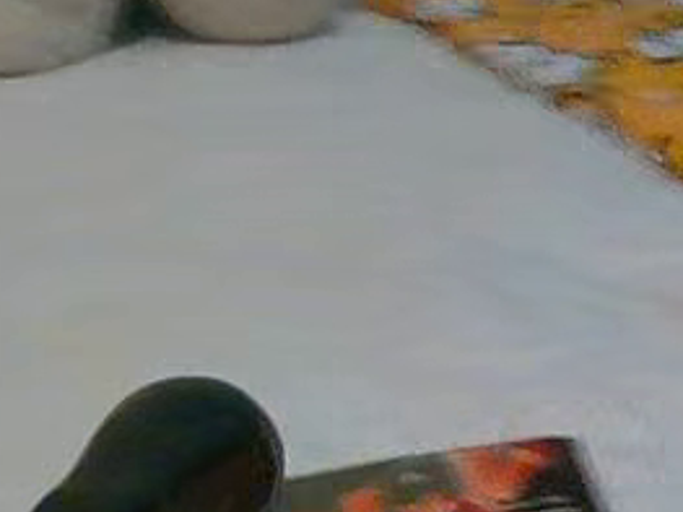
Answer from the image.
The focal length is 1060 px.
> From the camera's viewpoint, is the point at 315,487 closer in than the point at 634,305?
yes
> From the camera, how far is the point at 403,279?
60.0 centimetres
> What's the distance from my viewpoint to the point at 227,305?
58.4 centimetres
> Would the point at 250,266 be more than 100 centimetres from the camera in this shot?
no
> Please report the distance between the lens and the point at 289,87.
97.4 centimetres
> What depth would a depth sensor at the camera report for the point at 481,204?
70.4 centimetres
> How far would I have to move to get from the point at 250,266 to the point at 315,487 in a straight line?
25.0 centimetres
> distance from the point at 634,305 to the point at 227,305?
21.8 centimetres
